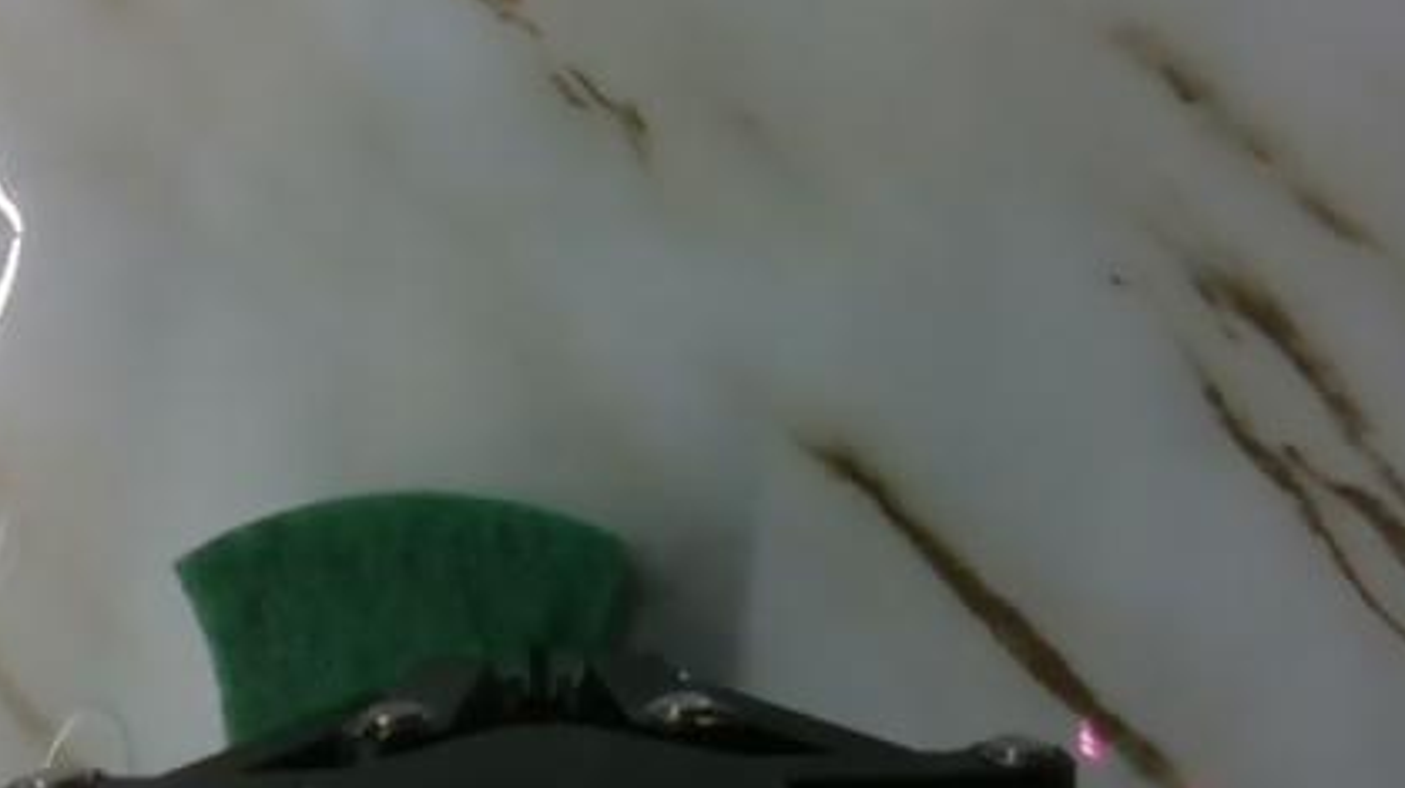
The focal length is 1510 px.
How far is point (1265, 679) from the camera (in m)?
0.276
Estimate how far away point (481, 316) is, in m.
0.300
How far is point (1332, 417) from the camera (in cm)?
27.9
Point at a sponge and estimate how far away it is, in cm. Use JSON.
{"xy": [360, 588], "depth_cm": 24.9}
